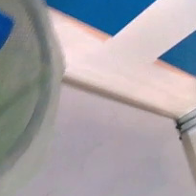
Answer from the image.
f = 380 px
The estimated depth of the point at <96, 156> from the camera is 68 centimeters.
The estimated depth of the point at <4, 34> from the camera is 27 centimeters.
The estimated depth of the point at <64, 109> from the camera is 69 centimeters.
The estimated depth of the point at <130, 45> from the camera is 70 centimeters.
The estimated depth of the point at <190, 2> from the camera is 64 centimeters.
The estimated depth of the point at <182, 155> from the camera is 90 centimeters.
